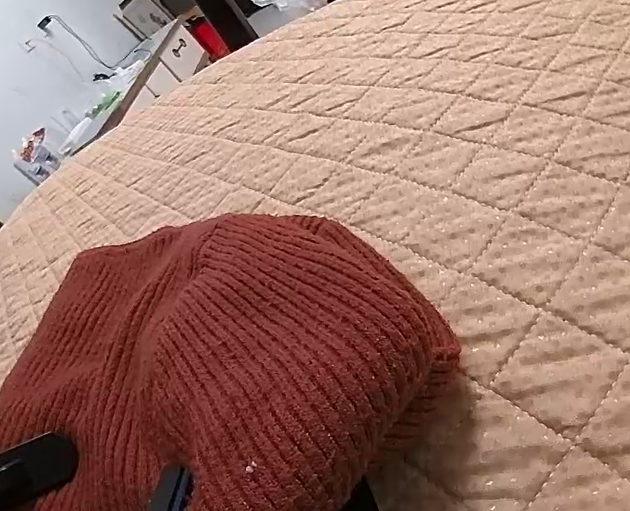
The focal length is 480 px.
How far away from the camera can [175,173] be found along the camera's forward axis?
0.33 meters

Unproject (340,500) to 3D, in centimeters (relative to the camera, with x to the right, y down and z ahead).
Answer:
(0.6, 4.8, 8.7)

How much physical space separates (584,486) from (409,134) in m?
0.17

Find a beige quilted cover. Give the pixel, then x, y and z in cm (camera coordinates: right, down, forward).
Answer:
(613, 227), at (10.0, -1.5, 14.0)

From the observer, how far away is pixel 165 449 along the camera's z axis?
0.12 metres

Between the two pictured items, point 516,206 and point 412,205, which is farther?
point 412,205

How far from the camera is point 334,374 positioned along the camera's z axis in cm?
10.0

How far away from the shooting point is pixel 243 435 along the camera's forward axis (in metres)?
0.09

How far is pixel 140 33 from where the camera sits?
2.88 meters

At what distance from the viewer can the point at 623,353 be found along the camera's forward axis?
0.11m

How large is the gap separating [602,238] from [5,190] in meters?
2.03

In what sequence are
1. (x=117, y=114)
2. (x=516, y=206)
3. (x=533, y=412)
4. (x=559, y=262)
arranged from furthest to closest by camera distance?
(x=117, y=114)
(x=516, y=206)
(x=559, y=262)
(x=533, y=412)

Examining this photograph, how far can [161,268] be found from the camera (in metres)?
0.20

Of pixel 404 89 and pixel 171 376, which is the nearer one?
pixel 171 376

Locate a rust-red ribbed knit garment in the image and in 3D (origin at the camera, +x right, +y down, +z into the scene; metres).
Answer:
[246,336], at (-0.017, 0.020, 0.120)

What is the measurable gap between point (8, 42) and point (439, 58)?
7.965 ft

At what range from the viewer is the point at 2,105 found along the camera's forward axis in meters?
1.75

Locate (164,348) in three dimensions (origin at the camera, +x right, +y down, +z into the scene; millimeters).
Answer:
(-43, 26, 133)

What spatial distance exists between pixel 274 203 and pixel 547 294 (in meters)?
0.14
